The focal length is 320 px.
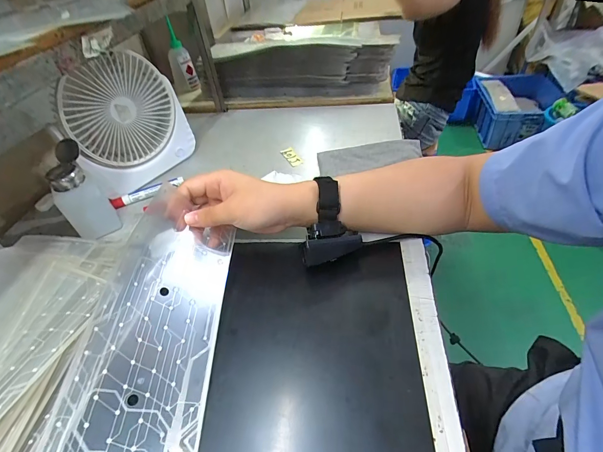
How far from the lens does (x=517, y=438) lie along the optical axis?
0.395 metres

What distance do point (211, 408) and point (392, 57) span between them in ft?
2.917

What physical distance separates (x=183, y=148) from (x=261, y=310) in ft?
1.218

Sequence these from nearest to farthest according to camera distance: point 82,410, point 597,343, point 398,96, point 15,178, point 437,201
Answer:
point 82,410, point 597,343, point 437,201, point 15,178, point 398,96

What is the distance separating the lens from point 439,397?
0.271 meters

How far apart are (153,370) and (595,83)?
293.2cm

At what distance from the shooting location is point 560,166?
0.870 ft

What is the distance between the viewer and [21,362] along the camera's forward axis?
0.887 feet

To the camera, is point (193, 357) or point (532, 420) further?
point (532, 420)

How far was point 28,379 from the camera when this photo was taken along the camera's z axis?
0.855 feet

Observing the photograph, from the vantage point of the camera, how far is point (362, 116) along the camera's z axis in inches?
29.15

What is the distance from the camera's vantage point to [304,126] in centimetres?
65.6

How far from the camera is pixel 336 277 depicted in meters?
0.359

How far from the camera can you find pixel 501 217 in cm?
33.7

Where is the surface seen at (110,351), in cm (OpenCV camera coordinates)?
(-16.3, 10.7, 26.9)

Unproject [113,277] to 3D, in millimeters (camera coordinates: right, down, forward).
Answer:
(-170, 47, 286)

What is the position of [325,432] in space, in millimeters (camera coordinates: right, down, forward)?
(20, 170, 260)

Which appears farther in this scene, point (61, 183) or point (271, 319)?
point (61, 183)

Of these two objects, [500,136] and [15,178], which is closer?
[15,178]

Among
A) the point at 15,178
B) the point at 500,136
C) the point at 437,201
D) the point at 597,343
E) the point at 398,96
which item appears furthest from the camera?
the point at 500,136

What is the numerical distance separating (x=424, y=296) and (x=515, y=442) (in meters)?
0.240

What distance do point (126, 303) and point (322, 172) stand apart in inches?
13.86

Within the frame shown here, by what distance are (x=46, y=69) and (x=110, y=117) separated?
0.179m
